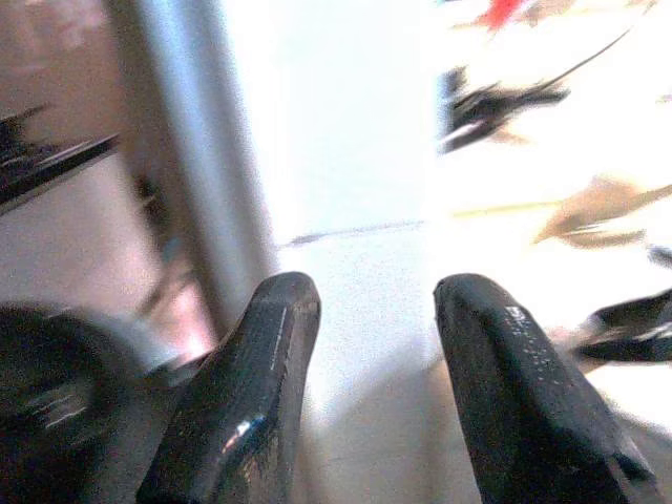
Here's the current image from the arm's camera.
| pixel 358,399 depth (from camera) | 39.4 cm |
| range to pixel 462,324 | 8.5 cm |
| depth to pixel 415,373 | 38.7 cm |
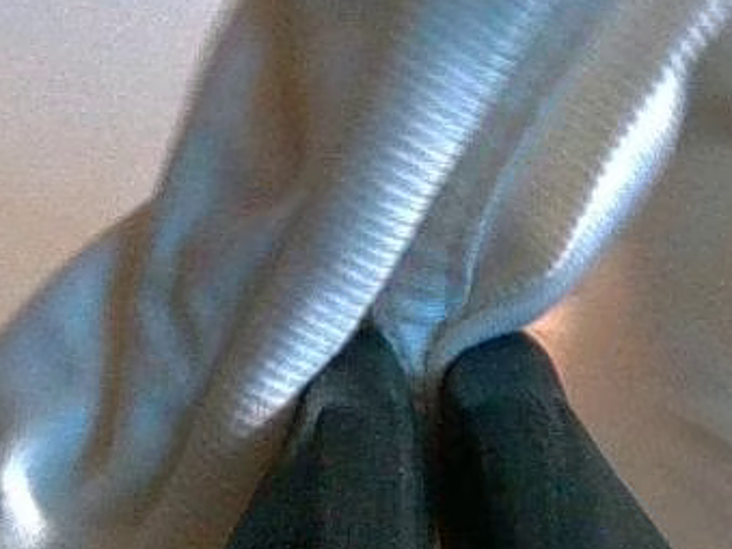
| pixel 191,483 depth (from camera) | 8.3 cm |
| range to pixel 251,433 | 7.9 cm |
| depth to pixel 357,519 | 6.3 cm |
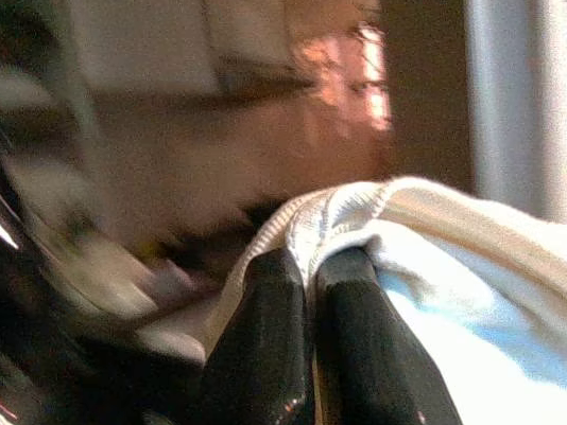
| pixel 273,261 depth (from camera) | 8.1 cm |
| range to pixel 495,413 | 9.9 cm |
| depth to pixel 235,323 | 6.9 cm |
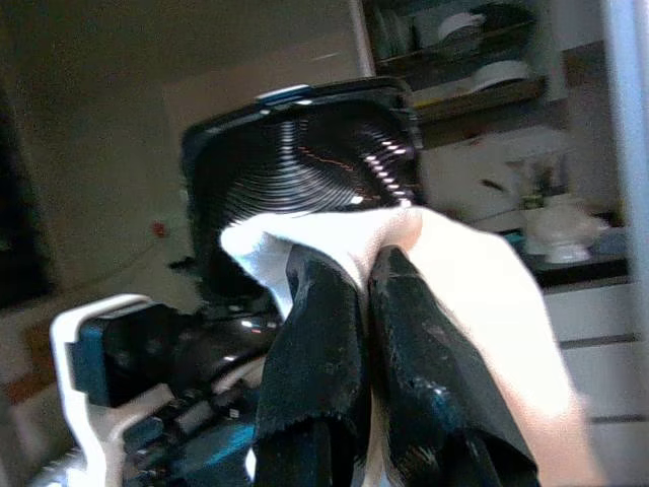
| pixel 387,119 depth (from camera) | 75.0 cm |
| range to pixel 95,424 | 16.3 cm |
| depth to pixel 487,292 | 11.1 cm |
